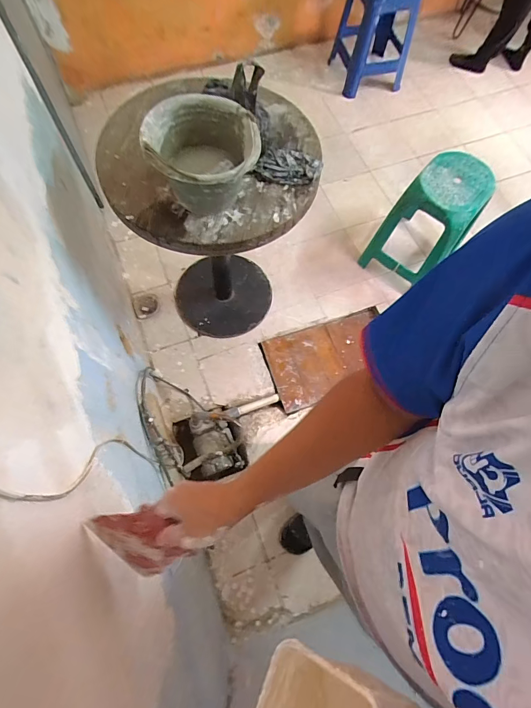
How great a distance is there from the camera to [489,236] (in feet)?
0.80

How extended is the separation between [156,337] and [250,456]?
0.63 metres

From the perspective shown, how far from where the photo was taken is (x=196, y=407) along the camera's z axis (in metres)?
1.46

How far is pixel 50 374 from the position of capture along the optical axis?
551 mm

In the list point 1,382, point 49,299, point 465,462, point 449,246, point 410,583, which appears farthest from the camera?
point 449,246

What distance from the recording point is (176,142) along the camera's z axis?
0.85 m

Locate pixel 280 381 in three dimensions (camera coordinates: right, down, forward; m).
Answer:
(0.061, 0.114, 1.519)

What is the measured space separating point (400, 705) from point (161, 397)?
123.7 cm

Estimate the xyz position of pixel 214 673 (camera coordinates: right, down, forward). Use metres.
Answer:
(-0.115, 0.716, 0.822)

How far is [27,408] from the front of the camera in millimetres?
449

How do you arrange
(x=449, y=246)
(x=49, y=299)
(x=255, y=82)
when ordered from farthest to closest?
(x=449, y=246), (x=255, y=82), (x=49, y=299)

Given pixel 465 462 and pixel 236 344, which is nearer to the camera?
pixel 465 462

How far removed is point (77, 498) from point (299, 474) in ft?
0.97

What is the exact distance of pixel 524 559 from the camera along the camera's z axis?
0.610 ft

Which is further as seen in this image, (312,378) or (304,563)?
(312,378)

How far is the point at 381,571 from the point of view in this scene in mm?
362

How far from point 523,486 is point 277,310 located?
1.46 meters

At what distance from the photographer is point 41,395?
49.8cm

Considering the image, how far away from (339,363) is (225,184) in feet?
3.18

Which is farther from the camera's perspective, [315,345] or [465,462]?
[315,345]

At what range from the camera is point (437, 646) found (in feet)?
0.92

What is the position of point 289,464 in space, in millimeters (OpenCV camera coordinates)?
(30, 137, 453)

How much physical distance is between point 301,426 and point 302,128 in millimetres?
891
